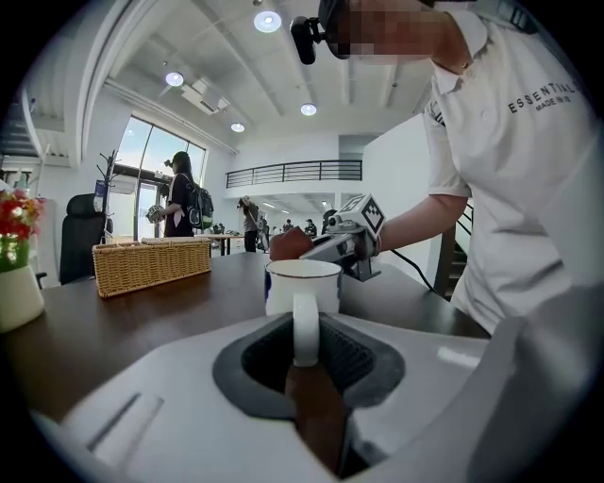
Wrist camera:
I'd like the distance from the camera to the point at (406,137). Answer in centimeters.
Looks like 138.7 cm.

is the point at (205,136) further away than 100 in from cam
Yes.

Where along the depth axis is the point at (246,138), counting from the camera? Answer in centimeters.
That's 579.8 cm.

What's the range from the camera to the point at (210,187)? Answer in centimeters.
578.1 cm.

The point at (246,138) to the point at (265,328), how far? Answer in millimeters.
Approximately 8133 mm.

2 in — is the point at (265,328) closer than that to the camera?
No.

